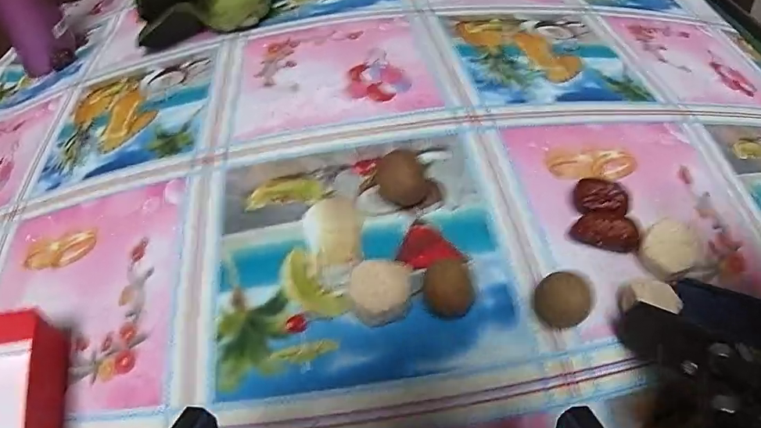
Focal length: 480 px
**Question:** Moving the dark red date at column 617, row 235 horizontally to reach the brown round fruit at column 448, row 291: right or left?
**Answer:** Left

**Question:** Is the brown round fruit at column 448, row 291 more than 40 millimetres wide?
**Answer:** No

